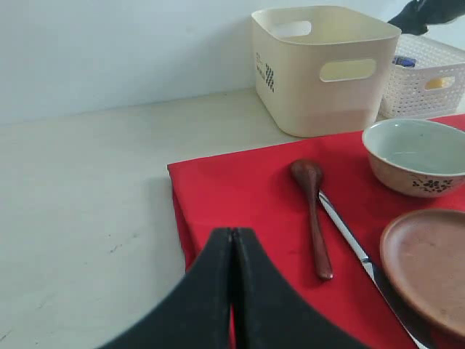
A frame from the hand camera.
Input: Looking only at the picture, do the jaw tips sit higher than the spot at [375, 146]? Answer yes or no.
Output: No
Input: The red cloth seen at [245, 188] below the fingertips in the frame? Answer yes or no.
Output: No
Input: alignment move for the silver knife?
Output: Right: 0.137 m; down: 0.141 m
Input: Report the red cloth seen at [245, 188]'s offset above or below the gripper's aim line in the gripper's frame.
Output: Down: 0.109 m
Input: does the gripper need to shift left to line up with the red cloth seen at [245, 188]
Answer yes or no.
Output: No
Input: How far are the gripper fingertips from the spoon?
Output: Around 0.316 m
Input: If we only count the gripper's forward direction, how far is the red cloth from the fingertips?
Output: Around 0.281 m
